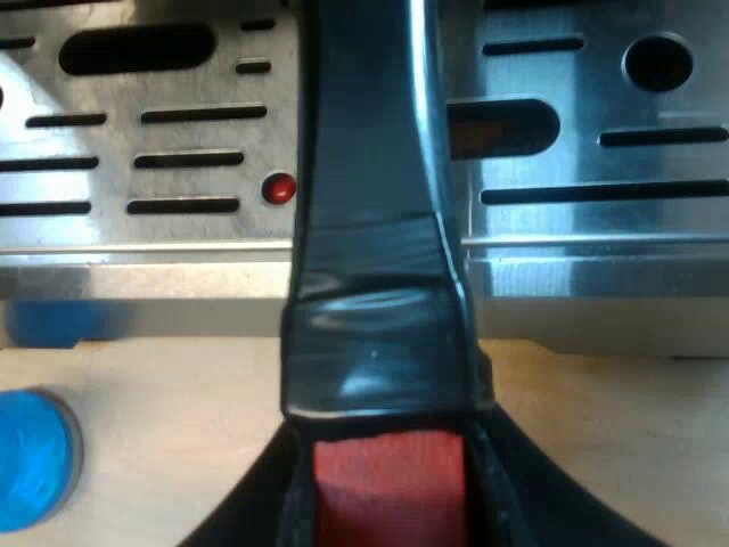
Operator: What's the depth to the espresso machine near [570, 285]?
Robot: The camera is 190 mm from the espresso machine near [570, 285].
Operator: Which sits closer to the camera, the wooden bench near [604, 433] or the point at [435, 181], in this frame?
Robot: Should be the point at [435, 181].
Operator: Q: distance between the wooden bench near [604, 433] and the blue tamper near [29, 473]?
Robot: Roughly 193 mm in a straight line.
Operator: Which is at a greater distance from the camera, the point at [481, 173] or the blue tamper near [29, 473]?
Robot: I think the blue tamper near [29, 473].
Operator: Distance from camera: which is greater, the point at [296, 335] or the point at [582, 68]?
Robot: Looks like the point at [582, 68].
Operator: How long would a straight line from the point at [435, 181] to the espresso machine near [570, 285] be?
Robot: Just about 108 mm.
